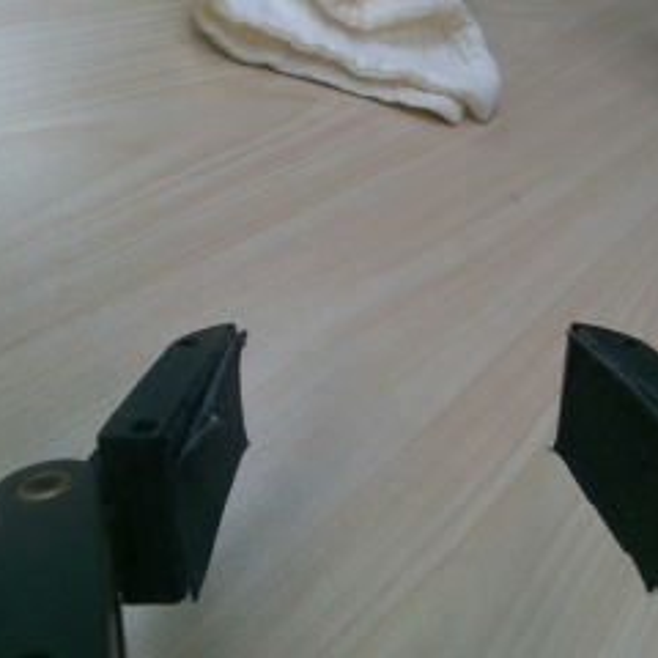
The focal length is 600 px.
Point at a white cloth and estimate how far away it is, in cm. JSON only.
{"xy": [396, 50], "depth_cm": 28.4}
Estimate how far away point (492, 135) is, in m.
0.276
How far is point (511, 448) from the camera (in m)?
0.176
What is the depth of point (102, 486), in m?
0.069
